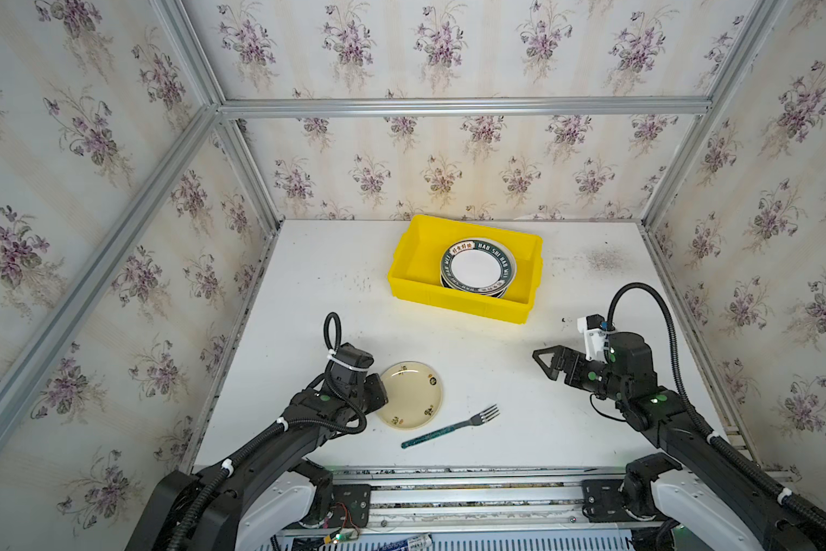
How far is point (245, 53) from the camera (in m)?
0.93
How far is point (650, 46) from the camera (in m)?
0.91
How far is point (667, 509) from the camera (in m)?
0.62
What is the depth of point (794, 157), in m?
0.80
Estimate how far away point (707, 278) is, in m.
1.04
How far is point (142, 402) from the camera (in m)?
0.74
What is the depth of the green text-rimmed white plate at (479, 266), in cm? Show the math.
Edge pixels: (442, 258), (516, 273)
True size ≈ 19.6 cm
Apparent size = √((516 - 442)² + (273 - 258)²) = 76 px
Focal length ≈ 400 px
Depth = focal length × true size / apparent size = 400 × 19.6 / 76 = 103.2 cm
